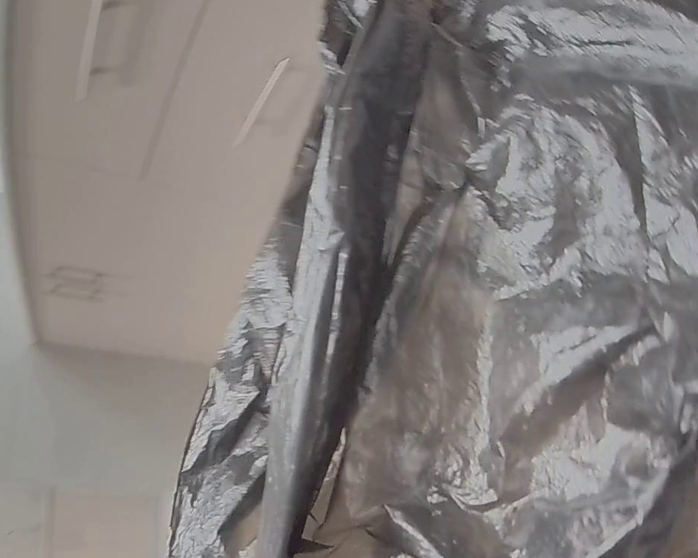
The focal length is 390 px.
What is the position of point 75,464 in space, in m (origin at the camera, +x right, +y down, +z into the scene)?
(-0.783, 0.513, 0.862)

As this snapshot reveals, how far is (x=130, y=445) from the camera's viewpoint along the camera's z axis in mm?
997

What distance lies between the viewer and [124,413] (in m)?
1.034

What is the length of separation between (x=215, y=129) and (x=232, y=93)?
0.220 feet

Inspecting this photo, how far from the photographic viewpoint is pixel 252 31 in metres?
0.436

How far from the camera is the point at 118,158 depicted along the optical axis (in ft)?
1.785

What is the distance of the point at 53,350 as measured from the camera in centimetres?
98.4

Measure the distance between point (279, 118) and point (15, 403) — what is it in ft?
3.504

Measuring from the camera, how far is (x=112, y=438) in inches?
38.21

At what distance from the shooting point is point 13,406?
82.4cm

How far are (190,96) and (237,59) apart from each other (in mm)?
84

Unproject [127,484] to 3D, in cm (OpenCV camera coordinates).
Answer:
(-64.7, 59.6, 92.8)

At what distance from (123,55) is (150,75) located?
0.043 m

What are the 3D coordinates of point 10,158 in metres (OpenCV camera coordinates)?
(-0.511, -0.221, 0.473)

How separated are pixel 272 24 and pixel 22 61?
0.316m

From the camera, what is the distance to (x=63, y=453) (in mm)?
855

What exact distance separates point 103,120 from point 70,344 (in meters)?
0.877

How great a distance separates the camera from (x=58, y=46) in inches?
14.68
